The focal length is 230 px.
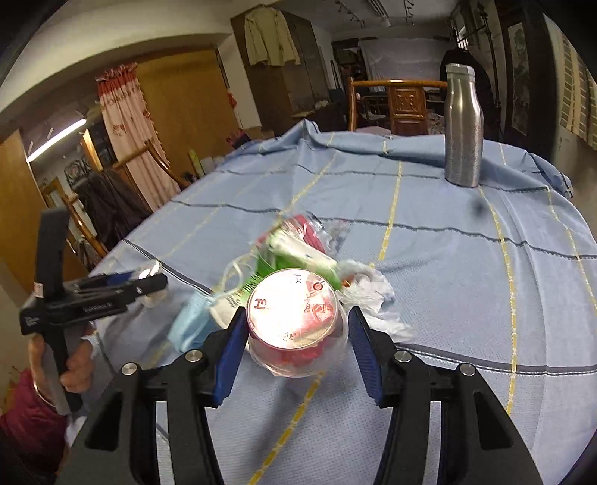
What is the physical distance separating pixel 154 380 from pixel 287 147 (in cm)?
67.9

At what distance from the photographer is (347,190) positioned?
363mm

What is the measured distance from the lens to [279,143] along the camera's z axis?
25.01 inches

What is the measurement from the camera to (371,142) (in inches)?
19.51

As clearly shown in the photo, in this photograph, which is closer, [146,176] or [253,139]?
[146,176]

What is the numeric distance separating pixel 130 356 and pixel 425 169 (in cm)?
54.8

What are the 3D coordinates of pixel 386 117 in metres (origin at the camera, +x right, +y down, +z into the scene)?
(1.251, -1.981, 2.734)

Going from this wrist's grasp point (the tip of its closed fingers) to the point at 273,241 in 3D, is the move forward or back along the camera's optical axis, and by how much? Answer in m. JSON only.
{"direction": "forward", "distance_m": 0.053}

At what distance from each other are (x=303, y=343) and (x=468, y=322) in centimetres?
14.8

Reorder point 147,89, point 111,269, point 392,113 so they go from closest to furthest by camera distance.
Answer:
point 111,269 → point 392,113 → point 147,89

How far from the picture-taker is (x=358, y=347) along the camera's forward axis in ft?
0.32

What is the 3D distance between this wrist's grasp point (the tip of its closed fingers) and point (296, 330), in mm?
24

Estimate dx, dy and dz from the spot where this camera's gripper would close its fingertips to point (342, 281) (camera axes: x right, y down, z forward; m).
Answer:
(0.031, -0.016, 0.042)

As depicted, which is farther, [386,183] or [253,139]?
[253,139]

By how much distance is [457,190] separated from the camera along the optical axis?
0.30 m

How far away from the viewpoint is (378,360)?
0.07 meters

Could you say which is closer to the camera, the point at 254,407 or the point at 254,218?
the point at 254,407

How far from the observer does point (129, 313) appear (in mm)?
247

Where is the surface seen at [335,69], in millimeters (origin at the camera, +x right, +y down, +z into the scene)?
(742, -3874, 3647)

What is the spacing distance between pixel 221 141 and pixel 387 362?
2551 millimetres

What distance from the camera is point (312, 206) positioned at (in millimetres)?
341

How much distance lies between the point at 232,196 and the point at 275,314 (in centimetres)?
39.2

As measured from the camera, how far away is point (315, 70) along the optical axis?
2.25 m

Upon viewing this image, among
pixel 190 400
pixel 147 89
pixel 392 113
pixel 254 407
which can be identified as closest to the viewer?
pixel 190 400

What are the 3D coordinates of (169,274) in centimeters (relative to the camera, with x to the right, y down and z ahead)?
(-18.8, 3.0, 29.3)

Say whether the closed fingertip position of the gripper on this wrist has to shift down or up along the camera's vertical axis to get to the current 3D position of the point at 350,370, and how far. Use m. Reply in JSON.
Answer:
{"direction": "down", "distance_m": 0.049}

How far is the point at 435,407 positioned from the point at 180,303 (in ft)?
0.90
